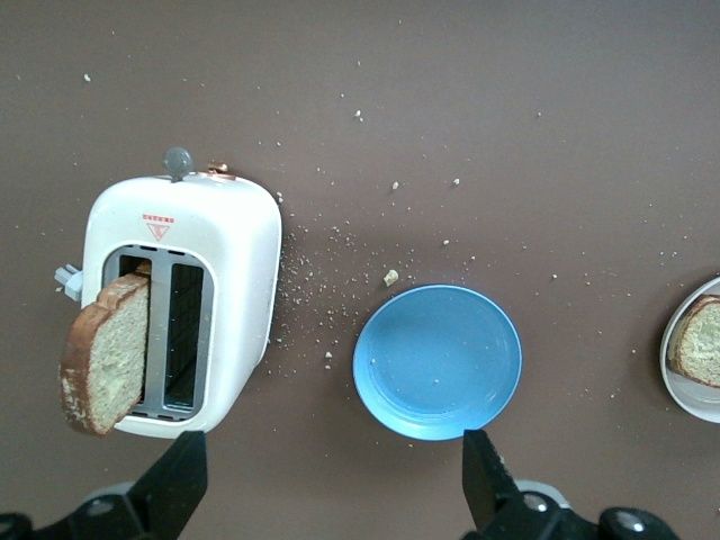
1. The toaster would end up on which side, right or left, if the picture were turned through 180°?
Right.
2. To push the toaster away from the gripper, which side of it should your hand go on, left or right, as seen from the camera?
Right.
